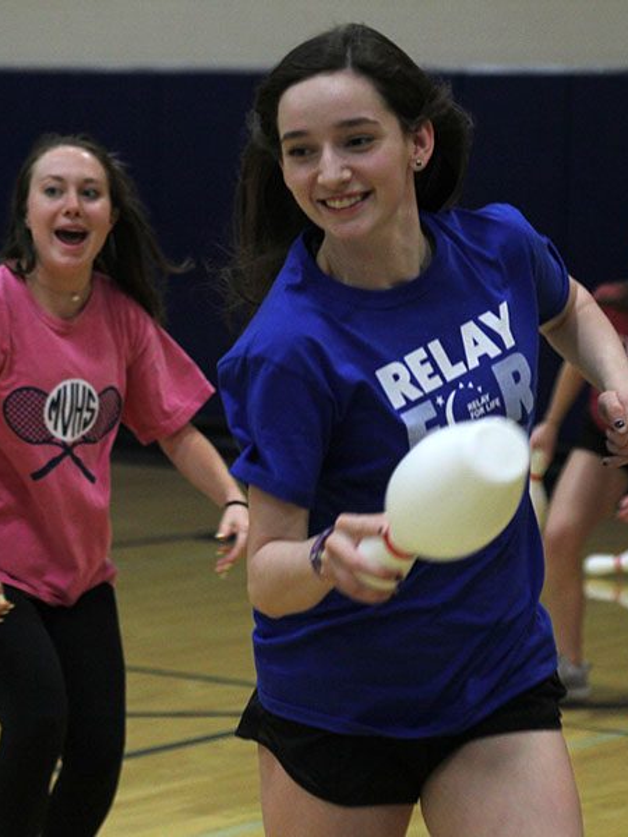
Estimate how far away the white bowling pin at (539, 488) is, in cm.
1046.6
